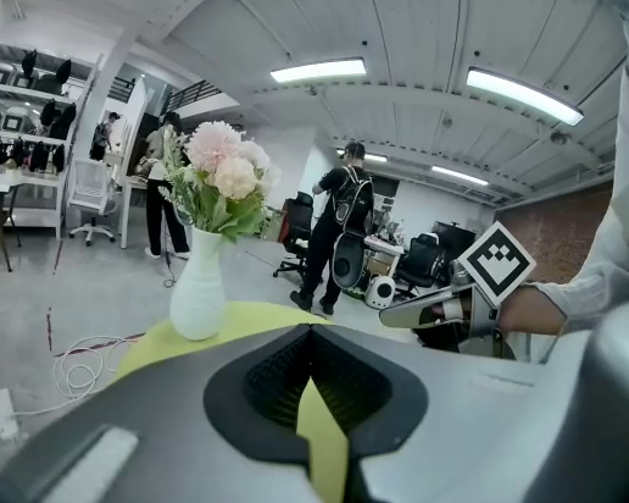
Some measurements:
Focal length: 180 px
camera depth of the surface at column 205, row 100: 3.5 m
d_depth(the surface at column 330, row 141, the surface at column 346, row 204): 2.8 m
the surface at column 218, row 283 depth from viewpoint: 0.3 m
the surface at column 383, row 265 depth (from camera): 2.4 m
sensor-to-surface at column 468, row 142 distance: 2.3 m
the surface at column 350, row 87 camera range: 2.1 m
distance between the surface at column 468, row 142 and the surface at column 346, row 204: 3.0 m
